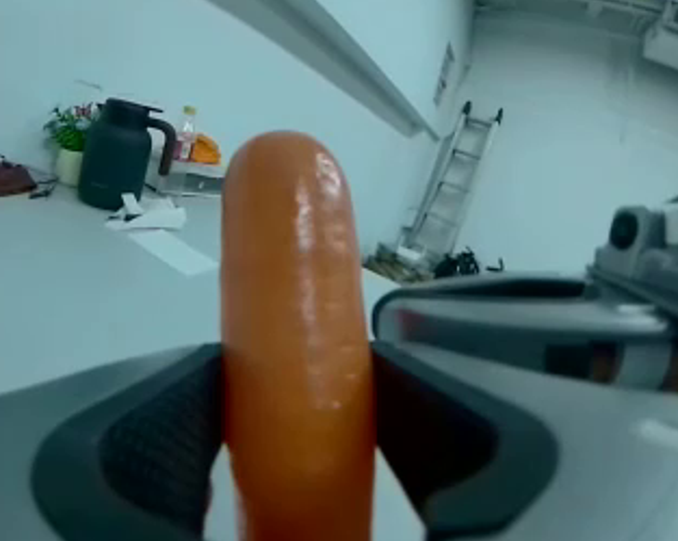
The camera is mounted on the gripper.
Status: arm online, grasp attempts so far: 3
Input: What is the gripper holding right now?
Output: An orange-brown sausage
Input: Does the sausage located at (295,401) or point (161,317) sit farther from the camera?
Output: Seen from the camera, of the sausage located at (295,401) and point (161,317) the further one is point (161,317).
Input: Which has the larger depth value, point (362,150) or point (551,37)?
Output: Between point (551,37) and point (362,150), the one that lies farther from the camera is point (551,37).
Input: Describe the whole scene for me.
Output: A gripper holds a sausage upright between its two dark fingers above a pale table. On the table behind it are a dark jug, a potted plant, a bottle and some crumpled white material, and a ladder leans against the wall in the background. Part of another gripper or robot arm reaches in from the right.
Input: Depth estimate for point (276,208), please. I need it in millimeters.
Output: Along the camera's viewing axis, point (276,208) is 89 millimeters out.
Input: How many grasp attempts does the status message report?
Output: The status message reports 3 grasp attempts so far.
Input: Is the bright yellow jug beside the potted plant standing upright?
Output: The jug beside the plant is standing upright, but it is dark grey or black, not bright yellow.
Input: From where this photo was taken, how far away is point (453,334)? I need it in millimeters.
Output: Point (453,334) has a depth from the camera of 117 millimeters.
